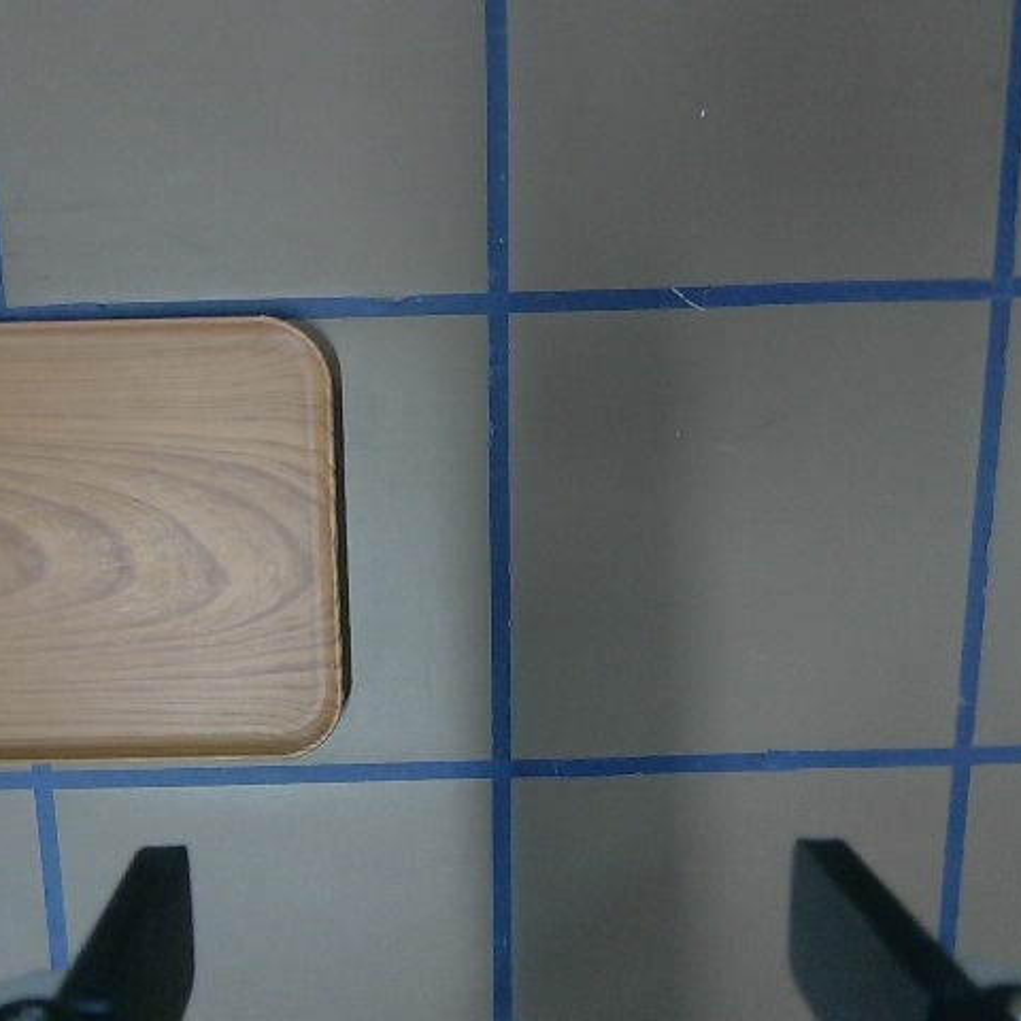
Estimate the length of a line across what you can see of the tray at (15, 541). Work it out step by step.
Physical span ≈ 22.4 cm
Edges: (27, 323), (36, 757)
Span in pixels = √((36 - 27)² + (757 - 323)²) = 434 px
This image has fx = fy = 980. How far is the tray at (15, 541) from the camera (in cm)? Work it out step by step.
Depth = focal length · physical span / span in pixels = 980 · 22.4 / 434 = 50.6 cm
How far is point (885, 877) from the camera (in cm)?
52.8
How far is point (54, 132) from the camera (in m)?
0.461
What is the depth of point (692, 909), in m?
0.532
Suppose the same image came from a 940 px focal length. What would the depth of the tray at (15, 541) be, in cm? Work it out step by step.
Depth = focal length · physical span / span in pixels = 940 · 22.4 / 434 = 48.5 cm
